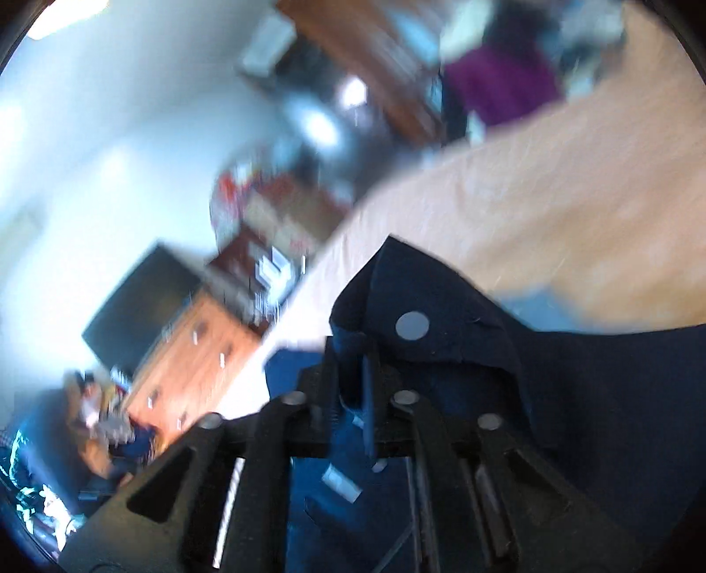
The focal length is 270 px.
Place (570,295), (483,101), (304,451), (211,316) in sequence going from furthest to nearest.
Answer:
(211,316), (483,101), (570,295), (304,451)

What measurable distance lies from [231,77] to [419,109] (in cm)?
205.7

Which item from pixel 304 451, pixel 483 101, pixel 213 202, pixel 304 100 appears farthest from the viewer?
pixel 304 100

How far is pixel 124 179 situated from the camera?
1.456 m

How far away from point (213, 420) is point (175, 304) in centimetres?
166.6

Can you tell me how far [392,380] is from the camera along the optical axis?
0.098 metres

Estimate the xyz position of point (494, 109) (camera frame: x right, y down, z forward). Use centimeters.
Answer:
(70.8, -84.4, 99.4)

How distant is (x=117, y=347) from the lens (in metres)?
1.178

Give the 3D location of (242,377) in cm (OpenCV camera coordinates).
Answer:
(-36.7, 32.7, 86.2)

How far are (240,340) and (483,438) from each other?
151.3 cm

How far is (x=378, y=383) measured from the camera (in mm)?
95

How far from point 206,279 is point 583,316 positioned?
1.789m

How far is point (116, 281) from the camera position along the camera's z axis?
134.9cm

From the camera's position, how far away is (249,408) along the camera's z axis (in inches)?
26.62

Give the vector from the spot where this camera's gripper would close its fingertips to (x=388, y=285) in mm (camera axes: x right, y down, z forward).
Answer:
(20, -36, 17)

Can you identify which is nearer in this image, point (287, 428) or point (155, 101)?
point (287, 428)

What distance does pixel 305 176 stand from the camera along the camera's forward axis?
212.4 centimetres

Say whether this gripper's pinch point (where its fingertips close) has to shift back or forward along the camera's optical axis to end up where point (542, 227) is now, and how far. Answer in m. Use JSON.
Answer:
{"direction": "forward", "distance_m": 0.291}

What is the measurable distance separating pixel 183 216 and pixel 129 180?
1.939 ft

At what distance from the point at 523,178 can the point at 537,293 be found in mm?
400

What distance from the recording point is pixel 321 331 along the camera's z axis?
750 millimetres

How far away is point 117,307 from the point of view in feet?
4.160

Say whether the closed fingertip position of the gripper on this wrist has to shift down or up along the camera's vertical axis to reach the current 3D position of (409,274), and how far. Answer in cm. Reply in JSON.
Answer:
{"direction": "up", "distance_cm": 4.1}

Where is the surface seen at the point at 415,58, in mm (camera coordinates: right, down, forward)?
(456, -1531, 1357)

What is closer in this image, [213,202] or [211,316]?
[211,316]

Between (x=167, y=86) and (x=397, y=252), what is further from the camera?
(x=167, y=86)

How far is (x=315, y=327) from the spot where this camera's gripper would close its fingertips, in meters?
0.671
